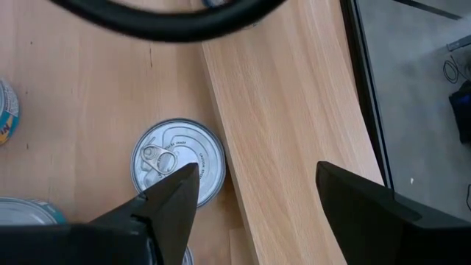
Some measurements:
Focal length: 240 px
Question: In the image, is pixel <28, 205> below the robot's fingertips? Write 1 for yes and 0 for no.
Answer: 1.

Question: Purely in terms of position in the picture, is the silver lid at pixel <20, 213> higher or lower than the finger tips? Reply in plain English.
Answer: The silver lid at pixel <20, 213> is lower in the picture.

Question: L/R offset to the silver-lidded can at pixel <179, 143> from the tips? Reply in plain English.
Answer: Compared with the fingertips, the silver-lidded can at pixel <179, 143> sits off to the side by 6.2 cm left.

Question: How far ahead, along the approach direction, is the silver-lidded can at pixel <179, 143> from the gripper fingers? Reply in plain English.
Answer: The approach-axis offset between the TCP and the silver-lidded can at pixel <179, 143> is 11.0 cm.

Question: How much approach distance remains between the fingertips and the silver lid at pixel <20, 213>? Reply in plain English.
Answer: To be level with the silver lid at pixel <20, 213>, the gripper must still advance 4.0 cm.

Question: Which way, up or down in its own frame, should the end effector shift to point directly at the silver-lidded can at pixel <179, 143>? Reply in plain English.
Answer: For pointing at the silver-lidded can at pixel <179, 143>, the required vertical shift in gripper coordinates is down.

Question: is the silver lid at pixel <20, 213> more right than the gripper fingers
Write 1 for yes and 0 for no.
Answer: 0

